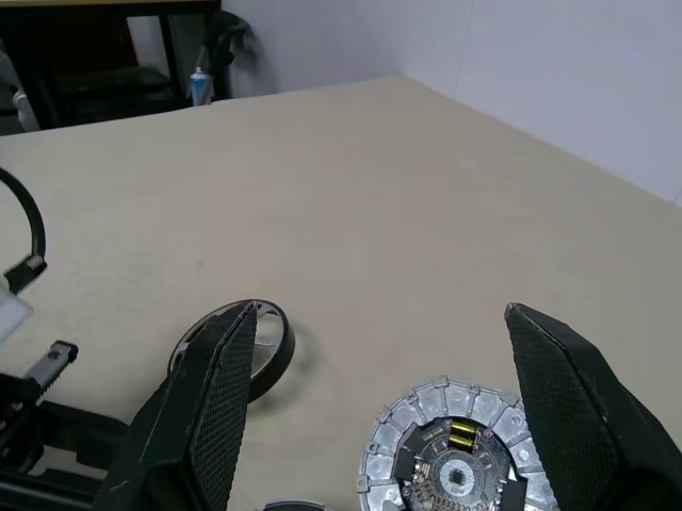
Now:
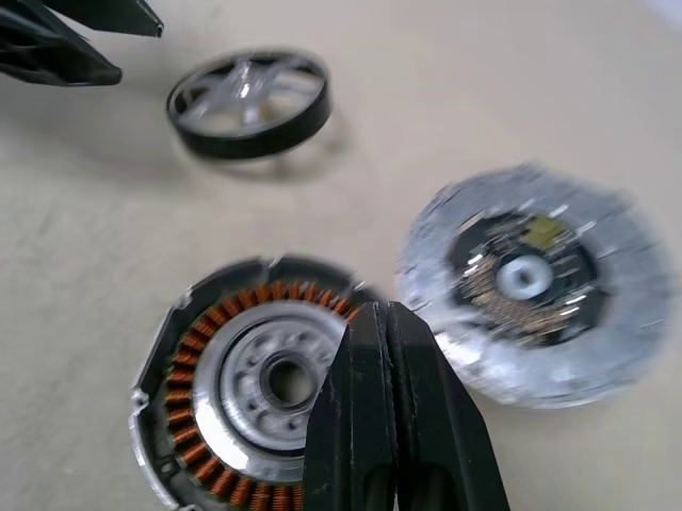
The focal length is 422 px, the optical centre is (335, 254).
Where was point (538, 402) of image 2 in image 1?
out of view
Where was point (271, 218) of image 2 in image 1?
[263, 450]
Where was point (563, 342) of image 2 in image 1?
out of view
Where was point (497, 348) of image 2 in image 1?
out of view
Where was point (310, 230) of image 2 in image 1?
[295, 453]
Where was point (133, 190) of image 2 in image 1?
hidden
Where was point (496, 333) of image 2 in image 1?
out of view
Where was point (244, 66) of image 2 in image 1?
hidden
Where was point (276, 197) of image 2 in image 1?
[264, 428]
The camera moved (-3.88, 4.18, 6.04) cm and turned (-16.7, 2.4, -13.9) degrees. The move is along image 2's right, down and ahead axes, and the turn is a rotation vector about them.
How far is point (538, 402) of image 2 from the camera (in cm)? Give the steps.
Match in image 1: out of view, so can't triangulate
Estimated depth ≈ 12.1 cm
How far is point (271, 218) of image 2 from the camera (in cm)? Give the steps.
Match in image 1: (263, 450)
Lens distortion: small
Corrected for the turn = (263, 450) rotated by (16.7, -2.4, 13.9) degrees = (223, 294)
Parallax in y = 294 − 218 = 76 px
Pixels from centre = 294 − 254 = 40 px
Depth = (focal length × move down − pixels from centre × move ahead) ÷ parallax = (422 × 4.18 − 40 × 6.04) ÷ 76 = (1763.96 − 241.6) ÷ 76 = 1522.36 ÷ 76 = 20.0 cm
